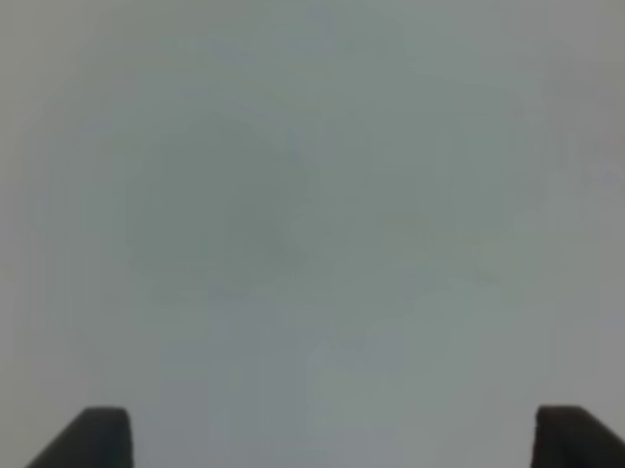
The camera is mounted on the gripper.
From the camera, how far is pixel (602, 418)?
384 mm

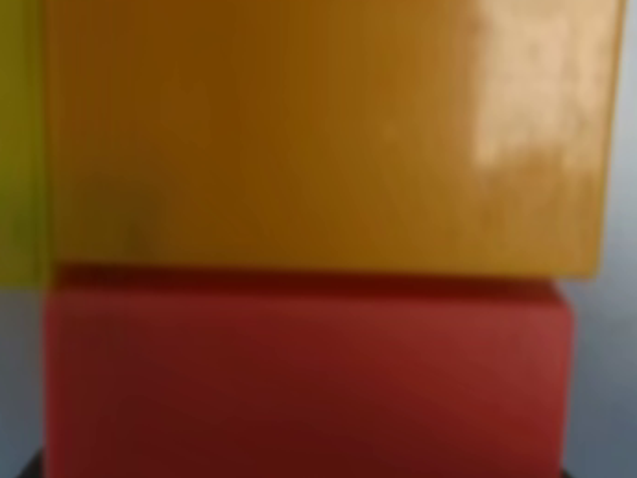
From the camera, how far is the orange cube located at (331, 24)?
73 mm

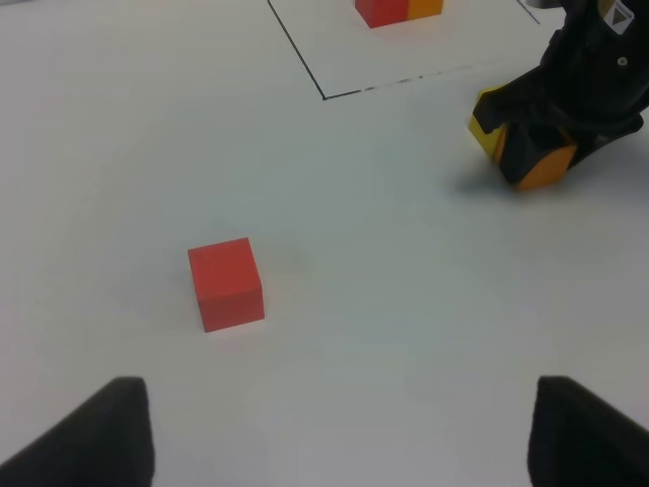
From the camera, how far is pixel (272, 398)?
378 mm

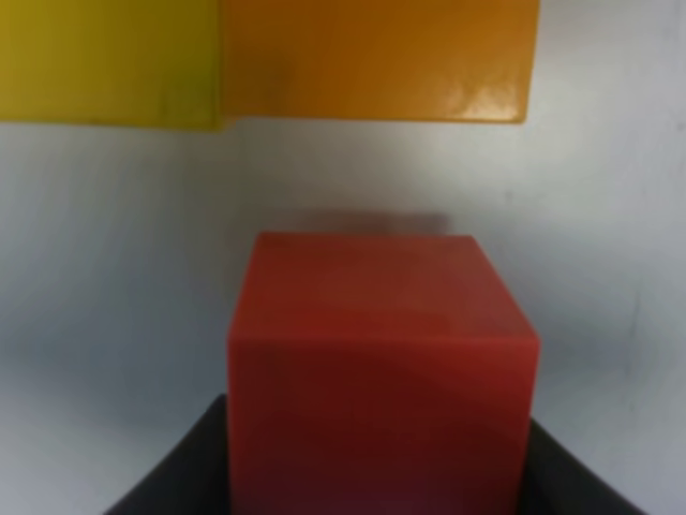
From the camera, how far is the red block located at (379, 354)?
77 mm

